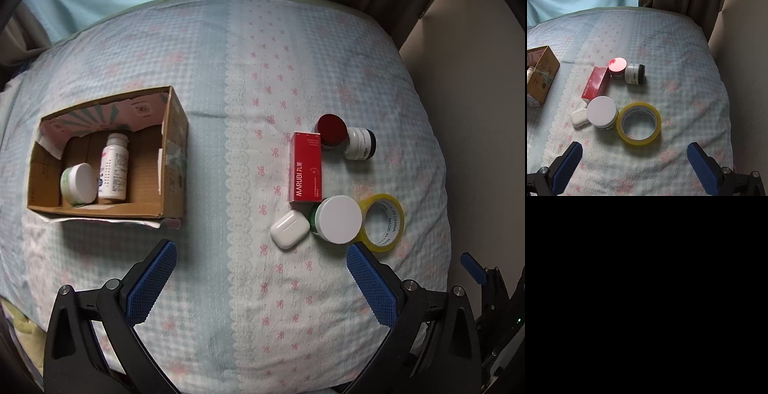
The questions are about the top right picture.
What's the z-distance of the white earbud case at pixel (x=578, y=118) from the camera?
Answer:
11.1 inches
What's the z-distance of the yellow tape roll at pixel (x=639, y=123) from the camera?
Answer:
11.9 inches
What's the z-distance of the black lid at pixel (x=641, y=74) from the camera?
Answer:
12.4 inches
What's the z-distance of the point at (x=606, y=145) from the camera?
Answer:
10.6 inches
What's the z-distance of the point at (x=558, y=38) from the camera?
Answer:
17.5 inches
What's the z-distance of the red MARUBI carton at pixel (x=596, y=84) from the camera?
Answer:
11.7 inches
